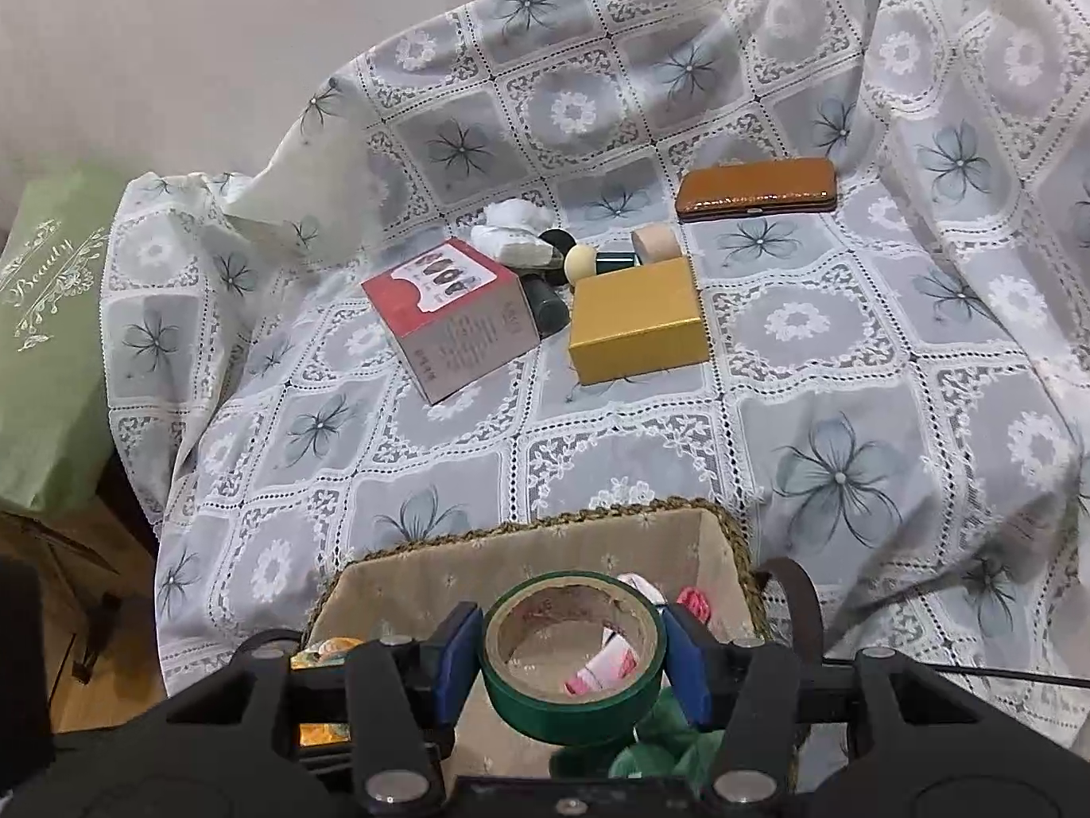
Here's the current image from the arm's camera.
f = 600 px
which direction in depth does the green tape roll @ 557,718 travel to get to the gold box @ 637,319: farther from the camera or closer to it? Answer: farther
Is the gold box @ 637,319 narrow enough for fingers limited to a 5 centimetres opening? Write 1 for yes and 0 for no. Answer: 0
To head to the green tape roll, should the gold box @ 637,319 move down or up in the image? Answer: down
